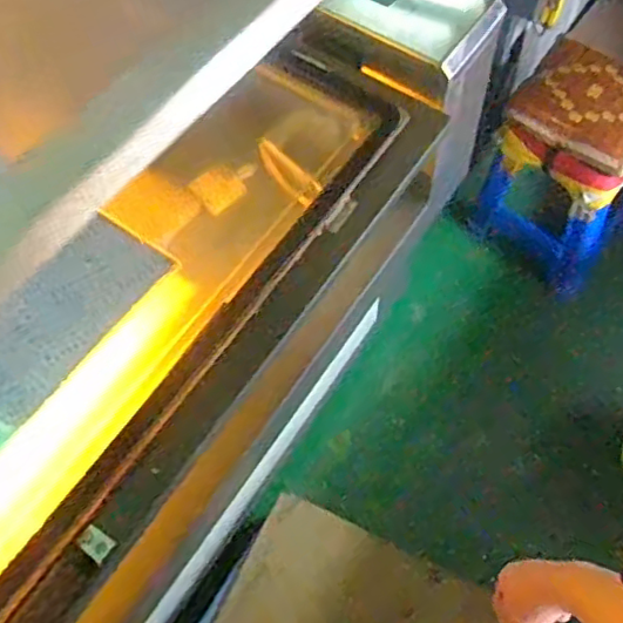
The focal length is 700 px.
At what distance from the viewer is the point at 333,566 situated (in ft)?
4.918

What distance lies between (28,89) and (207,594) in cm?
98.3

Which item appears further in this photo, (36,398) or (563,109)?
(563,109)

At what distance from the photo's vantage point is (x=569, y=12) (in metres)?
2.009

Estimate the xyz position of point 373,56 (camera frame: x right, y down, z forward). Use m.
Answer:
(0.084, -0.346, 0.914)

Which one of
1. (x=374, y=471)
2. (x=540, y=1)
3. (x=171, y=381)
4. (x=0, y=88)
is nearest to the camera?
(x=171, y=381)

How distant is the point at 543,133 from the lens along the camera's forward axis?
58.97 inches

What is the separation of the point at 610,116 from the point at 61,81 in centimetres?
110.5

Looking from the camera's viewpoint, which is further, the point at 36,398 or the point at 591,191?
the point at 591,191

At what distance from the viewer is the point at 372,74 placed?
0.923 meters

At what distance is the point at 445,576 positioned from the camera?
4.975 ft

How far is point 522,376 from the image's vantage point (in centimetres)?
195.6

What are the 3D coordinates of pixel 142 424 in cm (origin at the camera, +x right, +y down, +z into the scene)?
(-16.3, 10.8, 73.3)

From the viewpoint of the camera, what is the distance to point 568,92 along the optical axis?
144.9cm

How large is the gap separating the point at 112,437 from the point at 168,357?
10.0 cm

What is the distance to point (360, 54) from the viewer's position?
92.3 centimetres

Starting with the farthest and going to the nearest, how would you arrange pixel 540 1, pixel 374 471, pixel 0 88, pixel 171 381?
pixel 374 471, pixel 540 1, pixel 0 88, pixel 171 381

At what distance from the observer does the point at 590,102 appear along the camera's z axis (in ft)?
4.732

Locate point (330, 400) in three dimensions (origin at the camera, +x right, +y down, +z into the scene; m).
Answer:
(0.049, 0.203, 1.663)

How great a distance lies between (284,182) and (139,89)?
245 millimetres

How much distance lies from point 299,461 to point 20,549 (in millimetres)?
959

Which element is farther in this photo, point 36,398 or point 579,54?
point 579,54

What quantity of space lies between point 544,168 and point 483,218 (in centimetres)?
26.0
